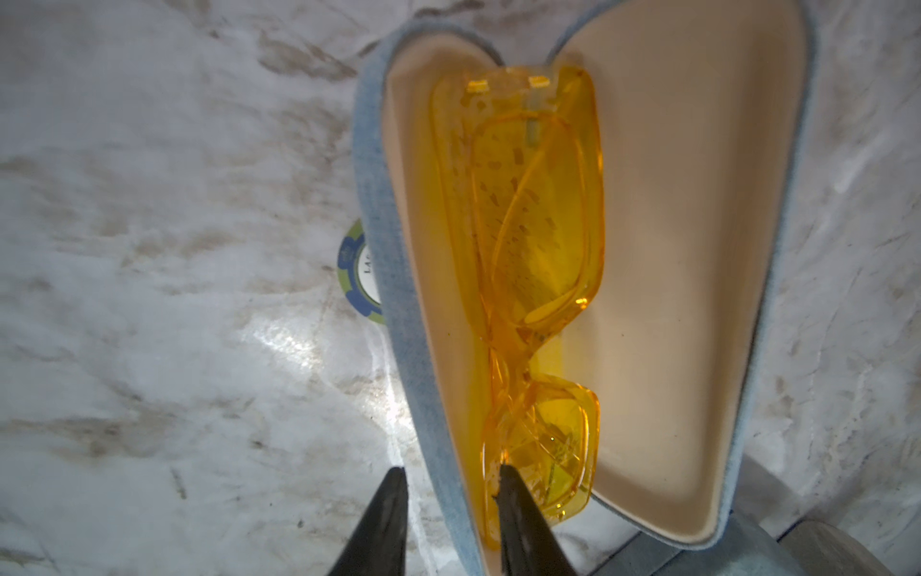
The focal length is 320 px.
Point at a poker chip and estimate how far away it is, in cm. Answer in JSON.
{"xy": [356, 274], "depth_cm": 11.7}
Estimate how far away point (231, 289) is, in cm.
11.6
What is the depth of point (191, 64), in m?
0.094
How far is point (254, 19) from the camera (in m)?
0.091
